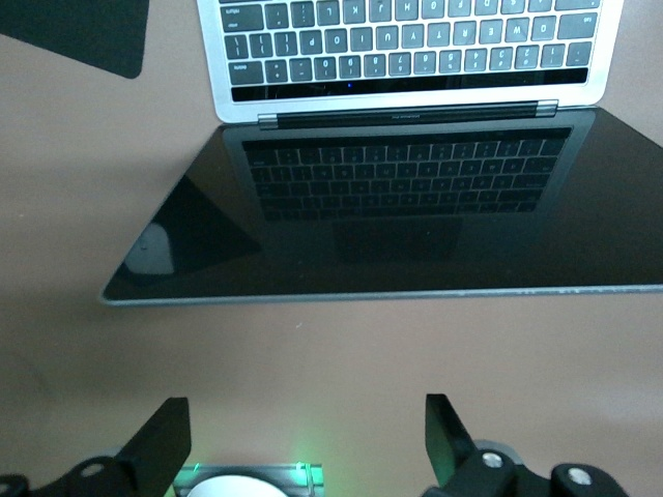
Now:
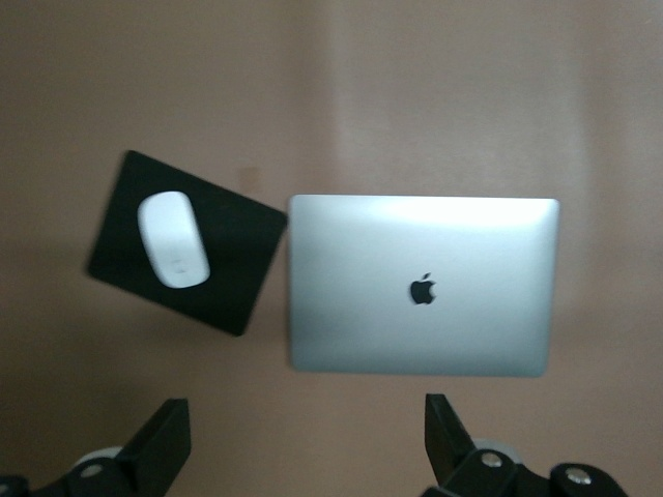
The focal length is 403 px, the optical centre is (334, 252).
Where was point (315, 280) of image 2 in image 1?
out of view
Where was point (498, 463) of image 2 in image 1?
on the gripper
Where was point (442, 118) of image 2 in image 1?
out of view
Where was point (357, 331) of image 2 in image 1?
[311, 47]
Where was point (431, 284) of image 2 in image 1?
out of view
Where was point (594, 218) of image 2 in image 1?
out of view
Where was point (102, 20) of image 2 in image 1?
out of view
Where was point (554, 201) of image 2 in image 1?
out of view
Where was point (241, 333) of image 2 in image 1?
[137, 72]
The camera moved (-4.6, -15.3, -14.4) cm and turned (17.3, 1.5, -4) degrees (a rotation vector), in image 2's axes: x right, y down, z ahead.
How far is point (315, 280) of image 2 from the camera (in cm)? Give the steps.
Match in image 1: out of view, so can't triangulate
Depth ~ 46.9 cm
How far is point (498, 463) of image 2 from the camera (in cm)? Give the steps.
Match in image 1: it moves with the camera, so can't triangulate
Depth ~ 10.1 cm
